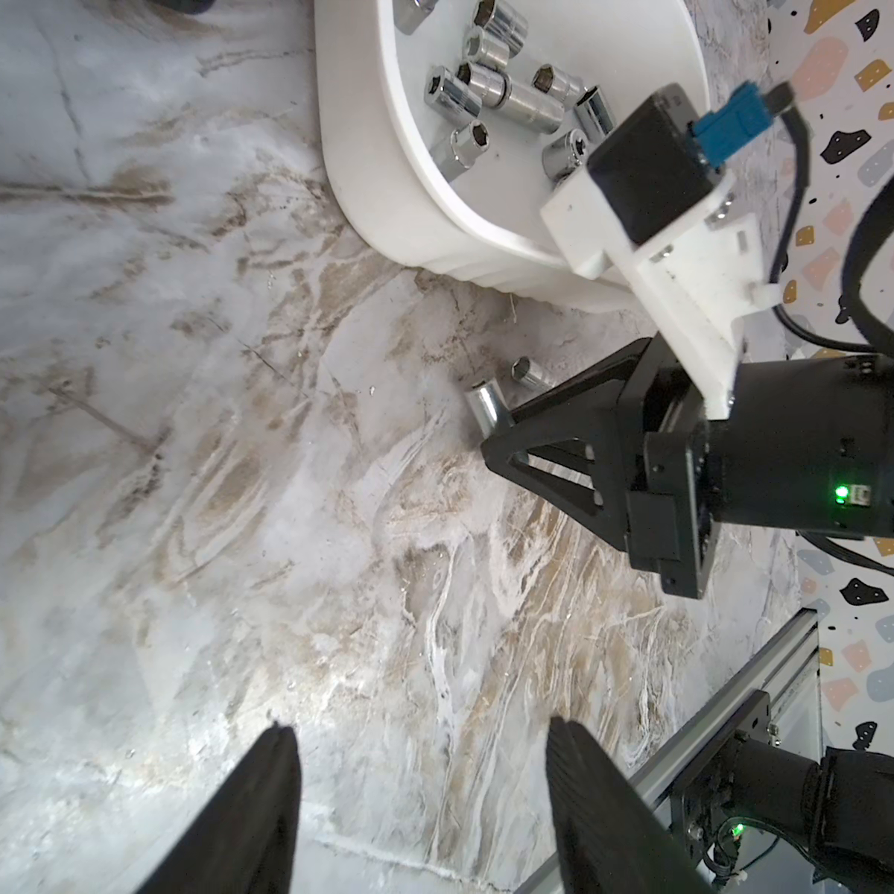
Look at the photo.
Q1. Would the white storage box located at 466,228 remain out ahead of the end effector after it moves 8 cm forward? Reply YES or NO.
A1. YES

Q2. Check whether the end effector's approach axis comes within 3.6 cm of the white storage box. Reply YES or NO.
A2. NO

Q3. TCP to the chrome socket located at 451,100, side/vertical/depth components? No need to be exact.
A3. 1 cm to the right, 12 cm up, 22 cm forward

